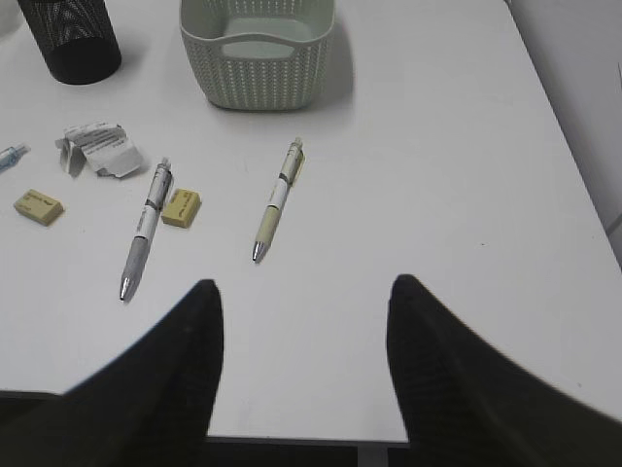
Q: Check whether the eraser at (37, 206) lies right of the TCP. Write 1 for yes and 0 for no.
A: 0
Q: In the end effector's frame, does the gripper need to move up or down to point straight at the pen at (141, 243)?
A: down
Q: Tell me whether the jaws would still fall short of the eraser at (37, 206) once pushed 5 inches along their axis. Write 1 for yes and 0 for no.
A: 1
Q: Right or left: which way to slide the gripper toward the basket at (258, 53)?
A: left
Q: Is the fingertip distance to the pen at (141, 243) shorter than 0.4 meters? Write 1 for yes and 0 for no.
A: 1
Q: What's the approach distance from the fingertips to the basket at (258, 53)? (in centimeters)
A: 38.8
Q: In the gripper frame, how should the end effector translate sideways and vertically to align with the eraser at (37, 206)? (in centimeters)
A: left by 22.1 and down by 8.6
